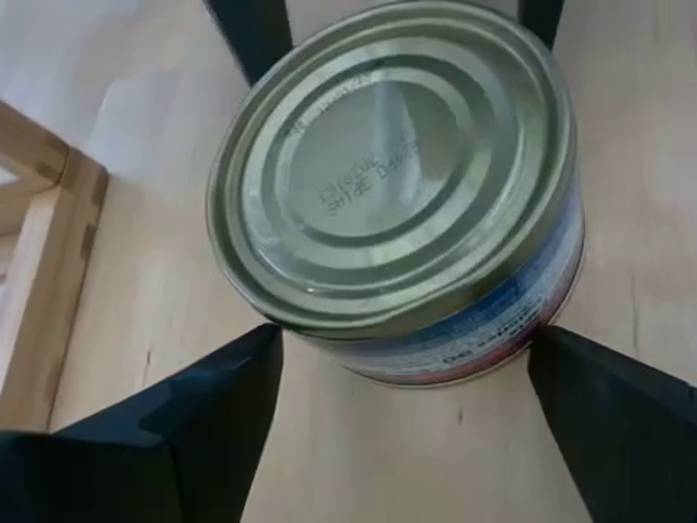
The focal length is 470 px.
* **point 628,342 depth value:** 10.0cm
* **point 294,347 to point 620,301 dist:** 8.2cm
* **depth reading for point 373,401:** 11.6cm
